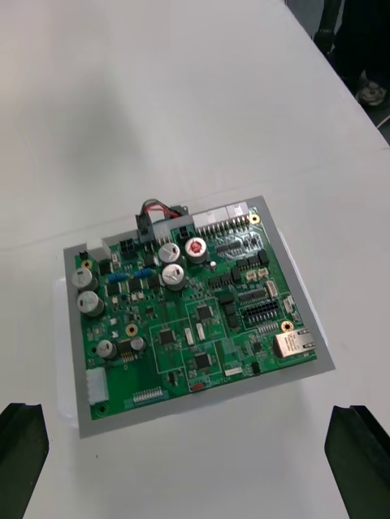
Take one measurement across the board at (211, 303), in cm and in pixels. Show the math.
Actual size ≈ 16.9 cm
Edge pixels: (83, 337), (286, 284)
Size in the image = √((286 − 83)² + (337 − 284)²) = 210 px
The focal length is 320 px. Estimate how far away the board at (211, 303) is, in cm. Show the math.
Distance = focal length × actual size ÷ size in the image = 320 × 16.9 ÷ 210 = 25.8 cm
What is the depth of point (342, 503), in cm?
30.5
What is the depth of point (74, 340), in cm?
25.6
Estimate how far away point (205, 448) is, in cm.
33.8
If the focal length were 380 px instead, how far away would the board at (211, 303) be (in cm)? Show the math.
Distance = focal length × actual size ÷ size in the image = 380 × 16.9 ÷ 210 = 30.6 cm
